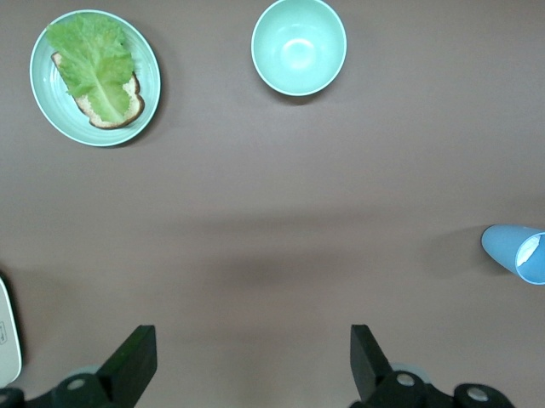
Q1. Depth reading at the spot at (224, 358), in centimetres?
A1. Somewhere near 61 cm.

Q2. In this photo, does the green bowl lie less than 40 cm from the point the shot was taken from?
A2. no

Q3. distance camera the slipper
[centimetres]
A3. This image doesn't seem to have a slipper in it.

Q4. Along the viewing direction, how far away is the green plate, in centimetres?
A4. I'd say 52 cm.

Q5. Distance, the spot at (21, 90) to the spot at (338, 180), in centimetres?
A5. Just about 53 cm.

